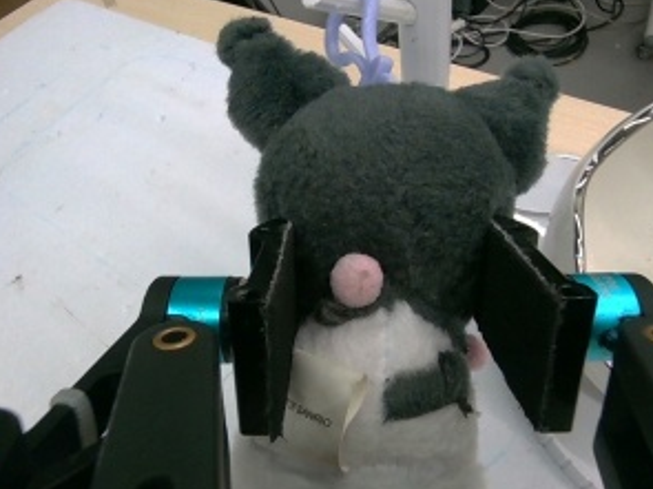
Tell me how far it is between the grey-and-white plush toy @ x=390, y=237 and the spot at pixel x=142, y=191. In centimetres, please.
29.6 cm

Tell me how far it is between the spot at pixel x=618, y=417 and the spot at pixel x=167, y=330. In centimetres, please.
6.7 cm

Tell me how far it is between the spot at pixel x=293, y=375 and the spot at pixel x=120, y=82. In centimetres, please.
41.2 cm

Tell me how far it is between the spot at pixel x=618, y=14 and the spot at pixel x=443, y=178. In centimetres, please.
165.9 cm

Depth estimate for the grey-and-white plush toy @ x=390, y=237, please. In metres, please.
0.078 m

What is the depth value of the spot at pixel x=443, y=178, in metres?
0.080 m

